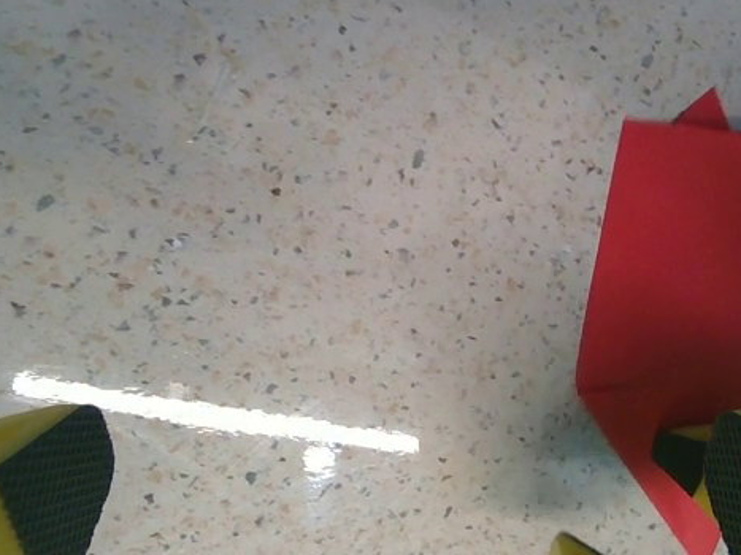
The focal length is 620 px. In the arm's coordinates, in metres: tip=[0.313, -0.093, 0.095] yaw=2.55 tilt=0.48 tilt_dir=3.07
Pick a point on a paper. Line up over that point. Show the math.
Paper: at (708, 260)
Going straight down, the gripper lands at: (278, 268)
Error right in the picture: about 0.162 m
Error up in the picture: about -0.019 m
Picture right, in the arm's axes = (cos(yaw), sin(yaw)) = (cos(2.55), sin(2.55)) = (-0.830, 0.558)
Picture up, in the arm's axes = (-sin(yaw), cos(yaw)) = (-0.558, -0.830)
Move = error right * picture right + error up * picture up = 0.162 * (-0.830, 0.558) + (-0.019) * (-0.558, -0.830) = (-0.124, 0.106) m
New position = tip + move = (0.313, -0.093) + (-0.124, 0.106) = (0.189, 0.013) m
Distance to move = sqrt((-0.124)^2 + 0.106^2) = 0.163 m
Lined up before the move (within 0.02 m)? 0.163 >= 0.02, so no
